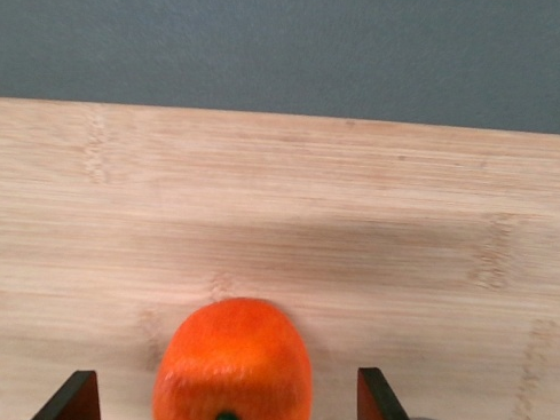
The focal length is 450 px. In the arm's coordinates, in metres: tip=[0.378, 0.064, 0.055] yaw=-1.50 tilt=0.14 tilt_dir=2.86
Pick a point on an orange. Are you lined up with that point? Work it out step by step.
Orange: pixel (233, 386)
Spot straight below the gripper: (230, 396)
Gap right in the picture ~ 0.001 m
Gap up in the picture ~ 0.004 m
Picture right, in the arm's axes = (cos(yaw), sin(yaw)) = (cos(-1.50), sin(-1.50)) = (0.071, -0.997)
Picture up, in the arm's axes = (-sin(yaw), cos(yaw)) = (0.997, 0.071)
Move = gap right * picture right + gap up * picture up = 0.001 * (0.071, -0.997) + 0.004 * (0.997, 0.071) = (0.004, -0.001) m
Target = tip + move = (0.378, 0.064) + (0.004, -0.001) = (0.382, 0.063) m
Distance to move = sqrt(0.004**2 + (-0.001)**2) = 0.004 m
Lined up (within 0.02 m)? 0.004 < 0.02, so yes
